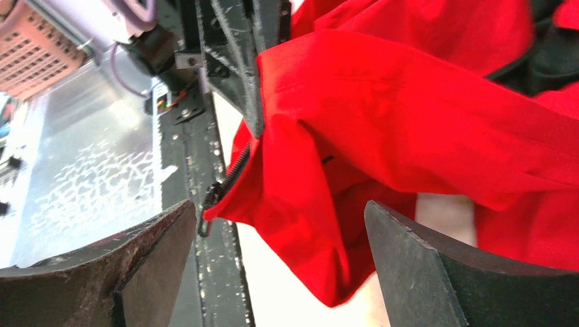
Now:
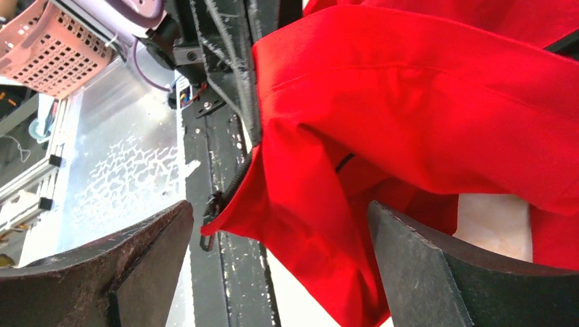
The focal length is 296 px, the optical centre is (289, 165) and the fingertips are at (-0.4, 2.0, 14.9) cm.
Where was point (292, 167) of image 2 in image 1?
[284, 158]
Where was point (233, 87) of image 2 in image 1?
[231, 90]
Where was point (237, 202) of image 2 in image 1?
[236, 190]
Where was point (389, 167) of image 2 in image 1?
[363, 165]
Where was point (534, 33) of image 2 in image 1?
[475, 64]
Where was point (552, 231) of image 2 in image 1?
[492, 227]
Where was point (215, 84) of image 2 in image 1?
[214, 86]
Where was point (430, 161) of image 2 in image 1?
[395, 162]
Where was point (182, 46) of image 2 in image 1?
[183, 52]
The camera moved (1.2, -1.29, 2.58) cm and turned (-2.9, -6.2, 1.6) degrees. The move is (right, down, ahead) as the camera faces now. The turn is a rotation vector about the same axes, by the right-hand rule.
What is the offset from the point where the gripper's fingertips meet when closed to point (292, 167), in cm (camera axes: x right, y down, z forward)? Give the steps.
Same point in image 1: (284, 158)
Lens distortion: small
Corrected for the turn = (284, 158) rotated by (2.9, 6.2, -1.6) degrees = (316, 143)
Parallax in x = 316 - 292 = 24 px
Pixels from centre = 316 - 289 = 27 px
Depth = (focal length × move right - pixels from centre × move ahead) / parallax = (296 × 1.2 - 27 × 2.58) / 24 = (355.2 - 69.66) / 24 = 285.54 / 24 = 11.9 cm
Right of the camera = (x - centre x) × depth / focal length = (292 - 289) × 11.9 / 296 = 0.1 cm
Down from the camera = (y - centre y) × depth / focal length = (167 - 165) × 11.9 / 296 = 0.1 cm
Offset = (right, down, depth) - fingertips = (0.1, 0.1, 11.9) - (-0.4, 2.0, 14.9) = (0.5, -1.9, -3.0) cm
Would closing now pinch that exact spot? no
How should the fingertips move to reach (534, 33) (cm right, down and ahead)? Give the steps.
Same point in image 1: (475, 64)
Lens distortion: small
Corrected for the turn = (475, 64) rotated by (2.9, 6.2, -1.6) degrees = (524, 32)
Parallax in x = 524 - 534 = -10 px
Pixels from centre = 524 - 289 = 235 px
Depth = (focal length × move right - pixels from centre × move ahead) / parallax = (296 × 1.2 - 235 × 2.58) / (-10) = (355.2 - 606.3) / (-10) = -251.1 / (-10) = 25.1 cm
Right of the camera ≈ 21.0 cm
Down from the camera ≈ -11.4 cm
Offset = (right, down, depth) - fingertips = (21.0, -11.4, 25.1) - (-0.4, 2.0, 14.9) = (21.4, -13.4, 10.2) cm
Would closing now pinch that exact spot? no
